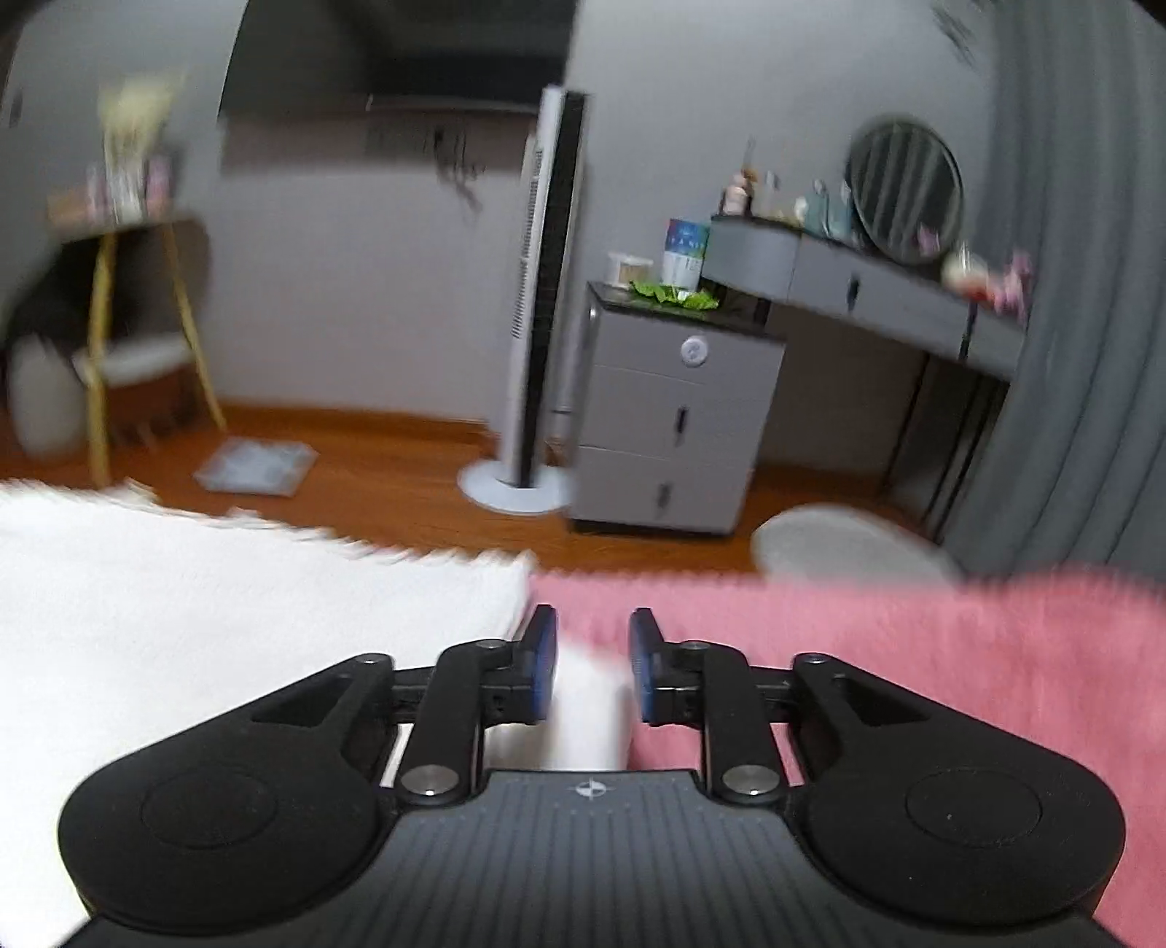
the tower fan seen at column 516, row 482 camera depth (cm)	139.5
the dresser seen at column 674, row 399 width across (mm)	426
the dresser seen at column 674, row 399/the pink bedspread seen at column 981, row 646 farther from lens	dresser
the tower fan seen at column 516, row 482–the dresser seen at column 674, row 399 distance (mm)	482
